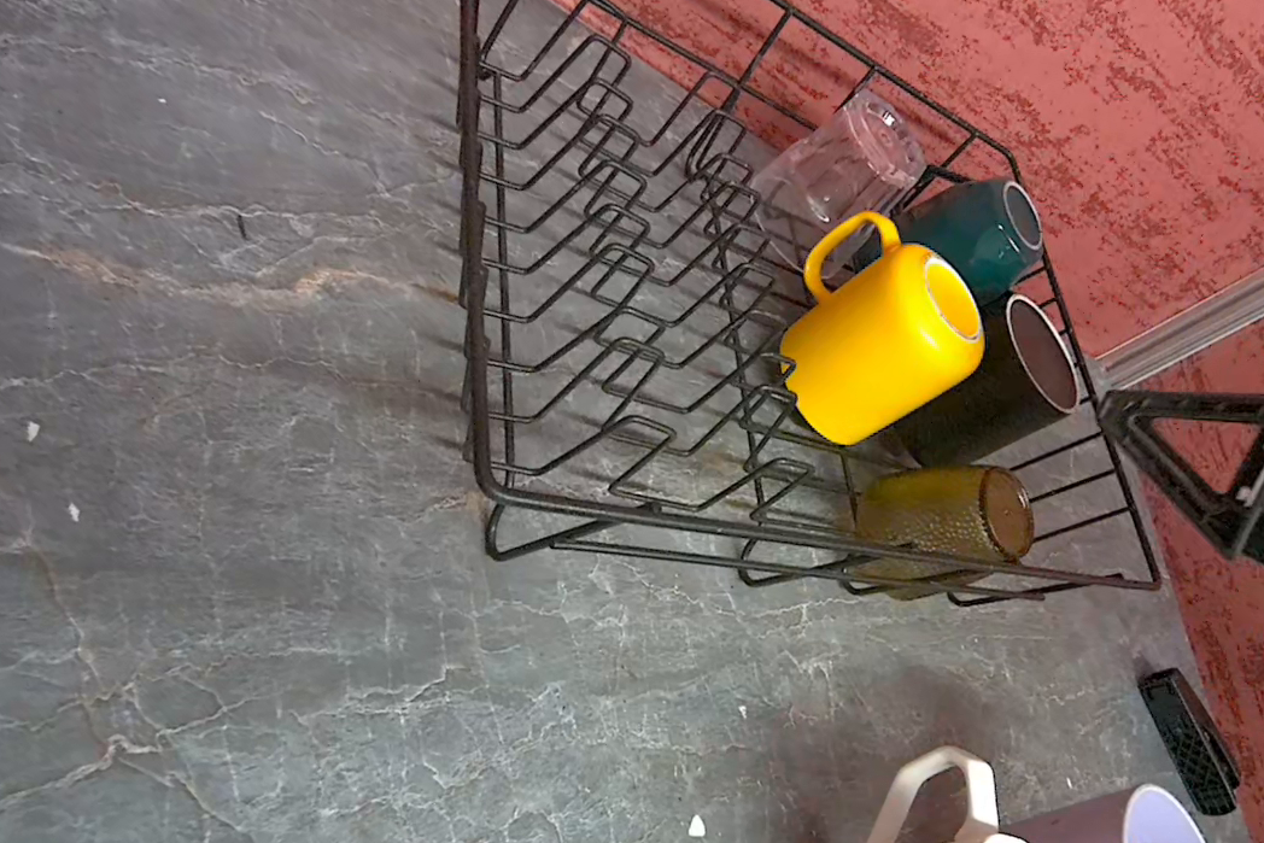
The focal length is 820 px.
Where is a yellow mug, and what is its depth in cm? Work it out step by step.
Pixel: (887, 344)
Endpoints: (792, 368), (954, 270)
Span in pixels = sqrt((954 - 792)**2 + (368 - 270)**2) = 189 px
Actual span ~ 10.4 cm
Depth = focal length * actual span / span in pixels = 820 * 10.4 / 189 = 45.1 cm
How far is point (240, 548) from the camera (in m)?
0.296
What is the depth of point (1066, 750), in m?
0.580
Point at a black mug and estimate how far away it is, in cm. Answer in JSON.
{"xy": [1023, 390], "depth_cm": 49.7}
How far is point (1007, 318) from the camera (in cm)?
50.4
